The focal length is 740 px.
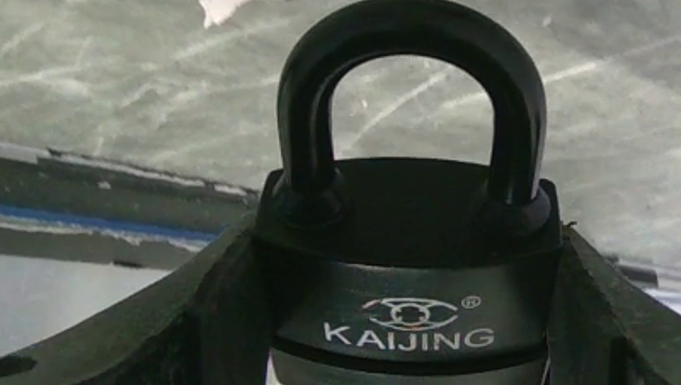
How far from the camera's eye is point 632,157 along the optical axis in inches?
13.21

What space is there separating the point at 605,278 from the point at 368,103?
0.171 meters

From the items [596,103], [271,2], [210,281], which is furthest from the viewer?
[596,103]

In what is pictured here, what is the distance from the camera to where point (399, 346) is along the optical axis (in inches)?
4.92

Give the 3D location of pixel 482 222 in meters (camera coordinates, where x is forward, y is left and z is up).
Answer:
(0.123, -0.024, -0.005)

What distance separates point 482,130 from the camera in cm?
29.6

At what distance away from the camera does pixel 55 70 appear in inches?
9.35

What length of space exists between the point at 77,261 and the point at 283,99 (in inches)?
12.75

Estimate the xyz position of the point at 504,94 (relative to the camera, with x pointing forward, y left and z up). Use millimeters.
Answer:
(105, -24, 14)

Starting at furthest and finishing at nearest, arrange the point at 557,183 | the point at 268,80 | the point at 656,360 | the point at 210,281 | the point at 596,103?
the point at 557,183, the point at 596,103, the point at 268,80, the point at 210,281, the point at 656,360

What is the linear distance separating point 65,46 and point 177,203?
134 mm

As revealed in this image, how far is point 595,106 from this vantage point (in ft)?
0.927

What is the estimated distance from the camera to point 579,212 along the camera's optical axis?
40.9cm

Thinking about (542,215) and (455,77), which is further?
(455,77)

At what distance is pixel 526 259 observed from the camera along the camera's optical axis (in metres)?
0.118

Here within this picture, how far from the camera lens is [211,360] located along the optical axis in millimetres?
102

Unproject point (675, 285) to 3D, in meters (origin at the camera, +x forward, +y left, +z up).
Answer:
(0.614, -0.292, -0.082)

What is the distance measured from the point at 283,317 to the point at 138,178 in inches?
8.01

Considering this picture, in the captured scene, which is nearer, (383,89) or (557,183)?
(383,89)

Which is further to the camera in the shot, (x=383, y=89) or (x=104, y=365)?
(x=383, y=89)

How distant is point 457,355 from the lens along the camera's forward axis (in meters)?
0.125

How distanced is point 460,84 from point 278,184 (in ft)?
0.477

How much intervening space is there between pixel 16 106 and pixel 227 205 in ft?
0.390
